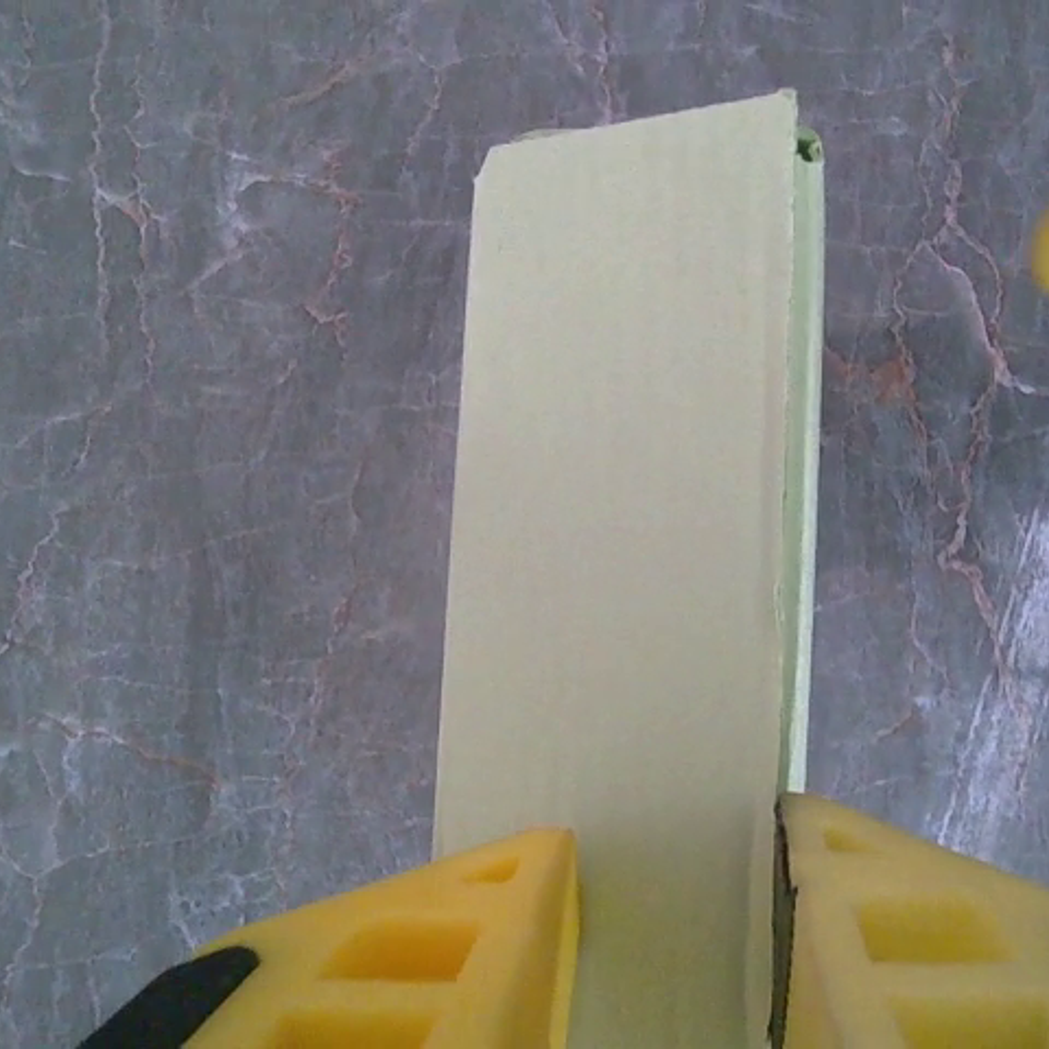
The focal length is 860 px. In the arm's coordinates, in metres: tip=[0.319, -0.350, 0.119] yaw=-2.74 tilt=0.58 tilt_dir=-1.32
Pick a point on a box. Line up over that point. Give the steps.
Box: pixel (621, 481)
Spot straight below the gripper: (664, 844)
Gap right in the picture ≈ -0.004 m
Gap up in the picture ≈ 0.039 m
Picture right, in the arm's axes = (cos(yaw), sin(yaw)) = (cos(-2.74), sin(-2.74)) = (-0.920, -0.391)
Picture up, in the arm's axes = (-sin(yaw), cos(yaw)) = (0.391, -0.920)
Move = gap right · picture right + gap up · picture up = -0.004 · (-0.920, -0.391) + 0.039 · (0.391, -0.920) = (0.019, -0.034) m
Goal = tip + move = (0.319, -0.350) + (0.019, -0.034) = (0.338, -0.384) m
Length of the move = √(0.019² + (-0.034)²) = 0.039 m
Already lined up (within 0.02 m)? 0.039 ≥ 0.02, so no
